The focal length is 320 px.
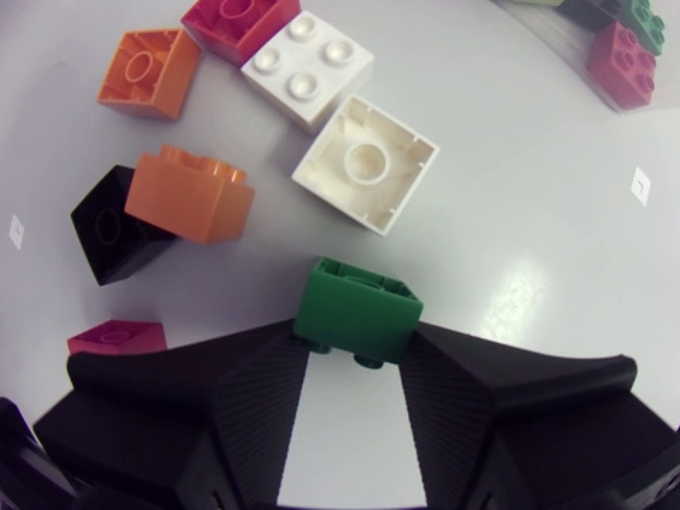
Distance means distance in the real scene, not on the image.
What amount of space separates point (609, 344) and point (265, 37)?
20.5 centimetres

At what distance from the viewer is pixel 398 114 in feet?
0.355

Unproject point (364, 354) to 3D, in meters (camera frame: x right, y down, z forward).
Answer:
(0.007, 0.028, 0.087)

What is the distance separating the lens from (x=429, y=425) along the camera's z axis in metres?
0.067

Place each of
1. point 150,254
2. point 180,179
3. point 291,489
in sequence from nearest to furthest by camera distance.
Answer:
point 180,179 → point 150,254 → point 291,489

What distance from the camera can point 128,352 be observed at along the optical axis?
9.3 centimetres

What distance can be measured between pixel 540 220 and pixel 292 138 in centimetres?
10.1

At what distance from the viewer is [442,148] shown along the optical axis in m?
0.109

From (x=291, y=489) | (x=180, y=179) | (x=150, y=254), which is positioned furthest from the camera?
(x=291, y=489)

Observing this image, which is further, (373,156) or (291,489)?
(291,489)

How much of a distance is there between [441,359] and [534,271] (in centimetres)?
7.8

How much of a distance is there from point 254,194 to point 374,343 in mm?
66

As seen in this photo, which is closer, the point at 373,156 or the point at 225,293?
the point at 373,156

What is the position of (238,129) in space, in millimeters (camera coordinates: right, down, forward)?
(-38, -46, 110)

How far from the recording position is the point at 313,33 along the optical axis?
8.5 cm

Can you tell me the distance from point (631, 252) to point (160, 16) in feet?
0.845

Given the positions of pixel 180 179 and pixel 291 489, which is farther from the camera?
pixel 291 489

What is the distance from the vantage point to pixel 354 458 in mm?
123

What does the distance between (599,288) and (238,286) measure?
15.7 centimetres

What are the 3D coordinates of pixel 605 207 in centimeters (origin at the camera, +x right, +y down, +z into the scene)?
(12.1, -2.0, 10.9)

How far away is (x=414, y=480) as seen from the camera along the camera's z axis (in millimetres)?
124

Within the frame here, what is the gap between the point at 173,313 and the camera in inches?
4.64

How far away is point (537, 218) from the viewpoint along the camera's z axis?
4.35 inches
